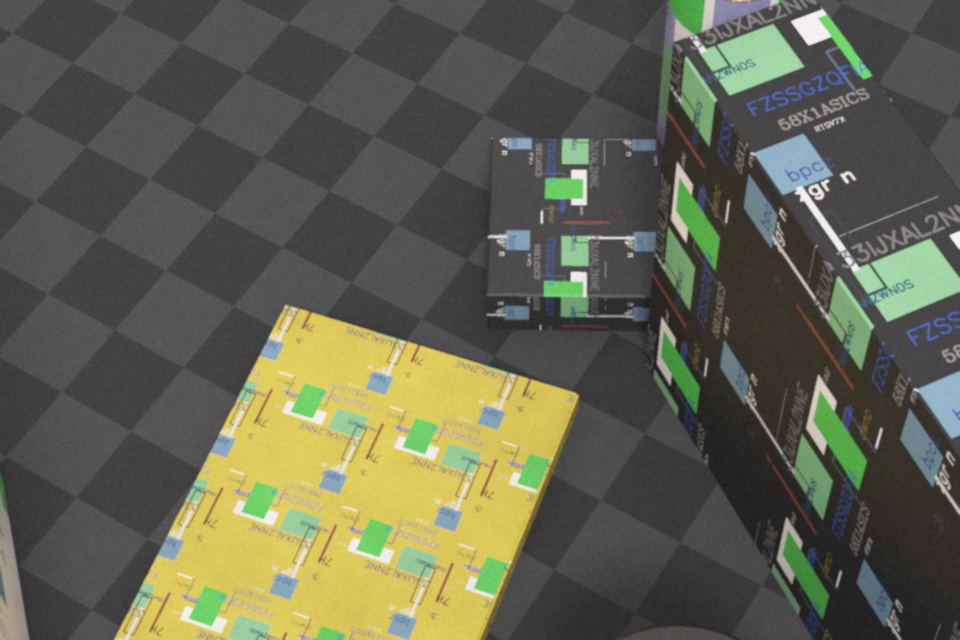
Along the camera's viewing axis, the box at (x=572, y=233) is 87.5 cm out.
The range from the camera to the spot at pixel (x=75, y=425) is 85.8 cm.
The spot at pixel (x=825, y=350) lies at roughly 67.3 cm from the camera.
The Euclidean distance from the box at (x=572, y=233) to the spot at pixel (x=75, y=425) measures 22.7 cm.
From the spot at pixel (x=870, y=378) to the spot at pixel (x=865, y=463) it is 4.3 cm.
